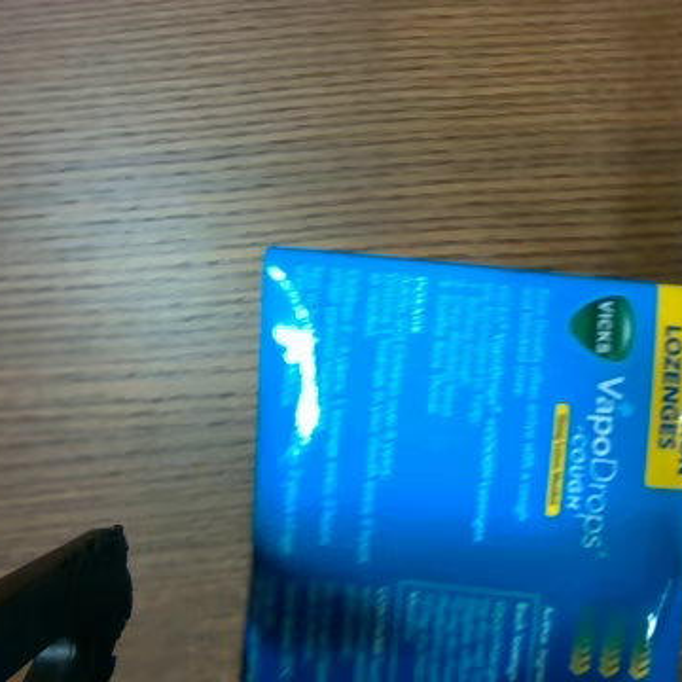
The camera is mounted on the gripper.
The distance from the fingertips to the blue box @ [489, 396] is 28 millimetres.
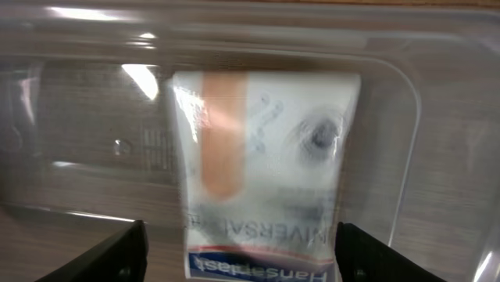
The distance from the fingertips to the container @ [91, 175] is 143 millimetres.
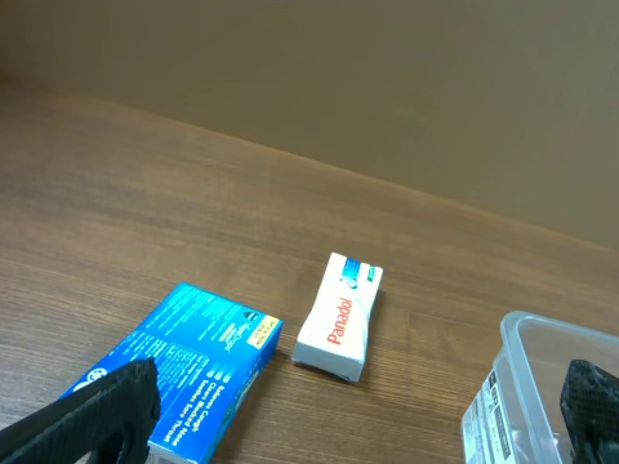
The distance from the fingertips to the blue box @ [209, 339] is 193 millimetres.
